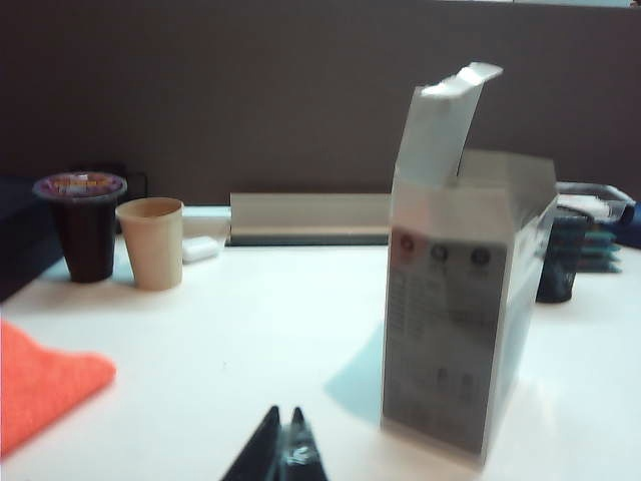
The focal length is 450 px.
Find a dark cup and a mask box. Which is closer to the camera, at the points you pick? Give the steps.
Dark cup: pixel (85, 225), depth ≈ 51.2 cm
Mask box: pixel (466, 302), depth ≈ 27.6 cm
Depths: 27.6 < 51.2
Closer: mask box
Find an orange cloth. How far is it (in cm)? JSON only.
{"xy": [40, 381], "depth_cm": 37.2}
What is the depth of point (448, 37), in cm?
69.4
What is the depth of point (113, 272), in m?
0.583
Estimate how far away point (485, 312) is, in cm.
27.5
